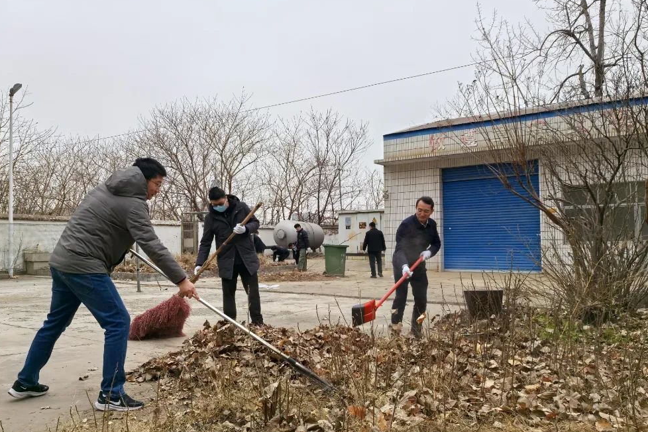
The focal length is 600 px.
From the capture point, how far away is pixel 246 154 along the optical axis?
29.7 m

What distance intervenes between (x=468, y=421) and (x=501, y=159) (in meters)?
4.94

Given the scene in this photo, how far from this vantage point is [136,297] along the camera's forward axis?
11.4m

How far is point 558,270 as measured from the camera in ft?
21.6

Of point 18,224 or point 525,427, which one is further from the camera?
point 18,224

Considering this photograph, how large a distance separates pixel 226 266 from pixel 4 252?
14.4 metres

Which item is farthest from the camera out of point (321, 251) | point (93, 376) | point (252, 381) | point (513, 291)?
point (321, 251)

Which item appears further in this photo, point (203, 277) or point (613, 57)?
point (203, 277)

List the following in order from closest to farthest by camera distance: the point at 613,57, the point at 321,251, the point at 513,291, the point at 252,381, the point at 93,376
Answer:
the point at 252,381 → the point at 93,376 → the point at 513,291 → the point at 613,57 → the point at 321,251

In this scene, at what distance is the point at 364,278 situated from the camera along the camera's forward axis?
16.3 m

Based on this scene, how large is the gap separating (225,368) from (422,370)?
1494 millimetres

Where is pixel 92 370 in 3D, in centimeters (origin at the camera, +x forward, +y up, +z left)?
(508, -131, 198)

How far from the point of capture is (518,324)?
555 centimetres

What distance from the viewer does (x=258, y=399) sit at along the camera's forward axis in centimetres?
366

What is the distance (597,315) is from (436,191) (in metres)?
12.2

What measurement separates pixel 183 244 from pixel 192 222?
1076mm

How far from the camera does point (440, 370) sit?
4.01 m

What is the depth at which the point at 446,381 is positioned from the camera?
3891 mm

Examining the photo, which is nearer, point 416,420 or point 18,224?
point 416,420

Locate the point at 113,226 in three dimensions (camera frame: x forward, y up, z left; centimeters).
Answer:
(410, -7, 145)

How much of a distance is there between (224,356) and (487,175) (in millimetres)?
13282

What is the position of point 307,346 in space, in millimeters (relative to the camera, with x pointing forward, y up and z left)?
(5127, -1123, 140)

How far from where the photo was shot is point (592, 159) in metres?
6.74
